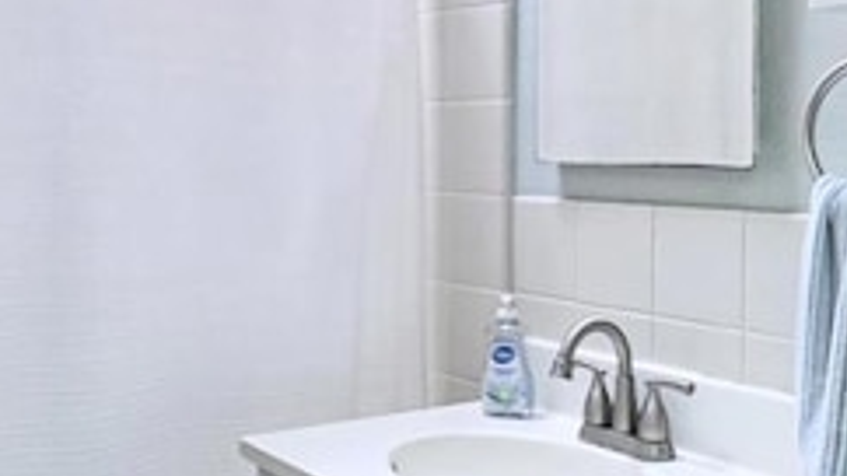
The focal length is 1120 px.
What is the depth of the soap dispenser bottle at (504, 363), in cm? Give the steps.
Opposite edges: (508, 293), (508, 418)
Physical span ≈ 19.4 cm
Apparent span = 418 - 293 = 125 px
Distance from the camera = focal length * physical span / apparent span = 1120 * 19.4 / 125 = 173.8 cm
